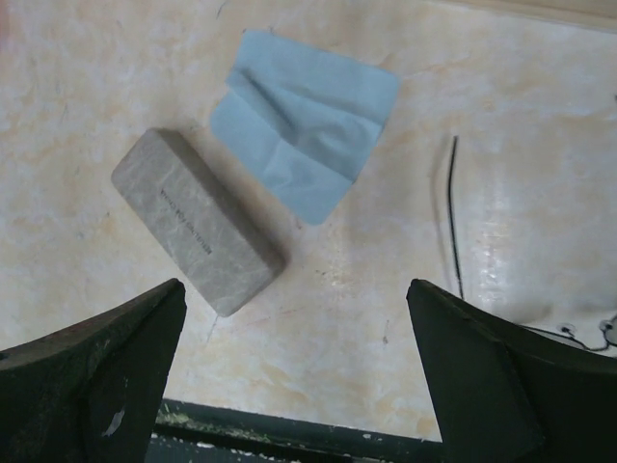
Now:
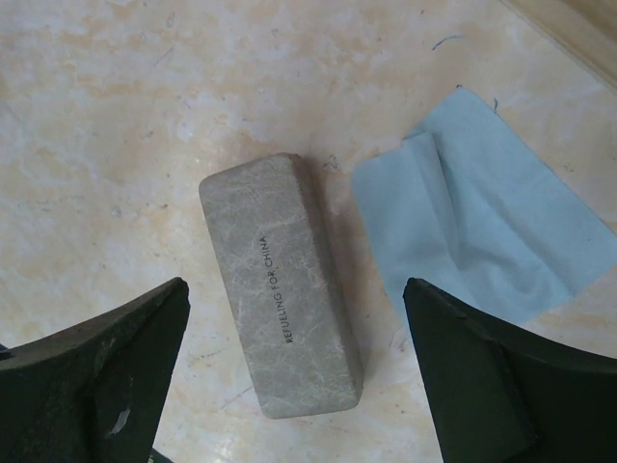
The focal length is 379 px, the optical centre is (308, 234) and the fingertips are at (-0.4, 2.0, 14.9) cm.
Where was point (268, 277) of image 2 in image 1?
[177, 215]
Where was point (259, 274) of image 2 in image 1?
[171, 216]
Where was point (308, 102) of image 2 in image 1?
[162, 94]
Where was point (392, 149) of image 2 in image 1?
[225, 94]
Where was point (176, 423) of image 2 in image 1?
[185, 371]
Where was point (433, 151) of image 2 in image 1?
[244, 80]
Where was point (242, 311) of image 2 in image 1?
[172, 248]
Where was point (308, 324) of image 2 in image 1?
[215, 232]
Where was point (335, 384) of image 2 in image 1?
[252, 265]
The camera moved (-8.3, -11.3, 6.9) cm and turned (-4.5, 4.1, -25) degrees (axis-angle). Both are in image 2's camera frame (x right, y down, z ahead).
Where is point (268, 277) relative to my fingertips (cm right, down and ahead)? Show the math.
Same point in image 1: (177, 215)
Lens distortion: small
Corrected for the turn = (177, 215) rotated by (4.5, -4.1, 25) degrees = (173, 123)
Shift in y = 123 − 277 = -154 px
Pixels from centre = 123 − 234 = -111 px
Depth = (focal length × move down − pixels from centre × move ahead) / shift = (379 × (-11.3) − (-111) × 6.9) / (-154) = (-4282.7 − (-765.9)) / (-154) = -3516.8 / (-154) = 22.8 cm
Right of the camera = (x − centre x) × depth / focal length = (268 − 308) × 22.8 / 379 = -2.4 cm
Down from the camera = (y − centre y) × depth / focal length = (277 − 234) × 22.8 / 379 = 2.6 cm
Offset = (right, down, depth) − fingertips = (-2.4, 2.6, 22.8) − (-0.4, 2.0, 14.9) = (-2.0, 0.6, 7.9) cm
Between the fingers? no
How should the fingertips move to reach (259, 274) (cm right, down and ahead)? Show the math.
Same point in image 1: (171, 216)
Lens distortion: small
Corrected for the turn = (171, 216) rotated by (4.5, -4.1, 25) degrees = (166, 121)
Shift in y = 121 − 274 = -153 px
Pixels from centre = 121 − 234 = -113 px
Depth = (focal length × move down − pixels from centre × move ahead) / shift = (379 × (-11.3) − (-113) × 6.9) / (-153) = (-4282.7 − (-779.7)) / (-153) = -3503 / (-153) = 22.9 cm
Right of the camera = (x − centre x) × depth / focal length = (259 − 308) × 22.9 / 379 = -3.0 cm
Down from the camera = (y − centre y) × depth / focal length = (274 − 234) × 22.9 / 379 = 2.4 cm
Offset = (right, down, depth) − fingertips = (-3.0, 2.4, 22.9) − (-0.4, 2.0, 14.9) = (-2.6, 0.4, 8.0) cm
Between the fingers? no
